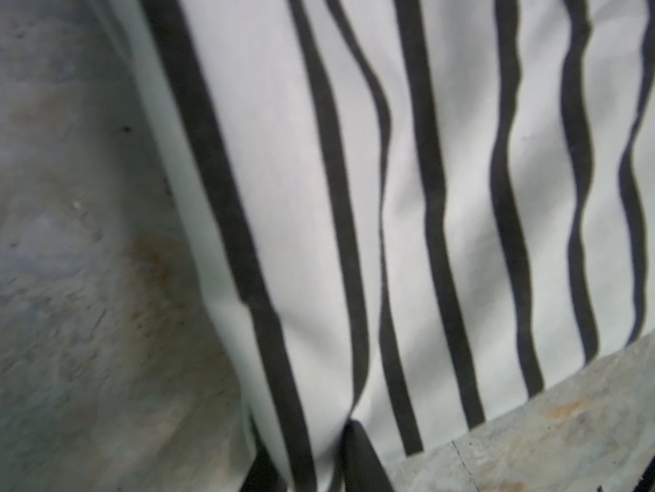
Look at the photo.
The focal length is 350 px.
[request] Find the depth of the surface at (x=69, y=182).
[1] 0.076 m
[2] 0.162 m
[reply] 1
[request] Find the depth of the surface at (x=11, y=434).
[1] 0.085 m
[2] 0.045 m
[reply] 1
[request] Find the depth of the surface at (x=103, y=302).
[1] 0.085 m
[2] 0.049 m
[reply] 1
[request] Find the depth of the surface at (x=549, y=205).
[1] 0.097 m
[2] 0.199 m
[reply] 1
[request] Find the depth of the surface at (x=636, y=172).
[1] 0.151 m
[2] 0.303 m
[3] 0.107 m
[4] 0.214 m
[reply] 3
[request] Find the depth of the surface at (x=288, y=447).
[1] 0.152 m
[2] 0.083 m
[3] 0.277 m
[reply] 2
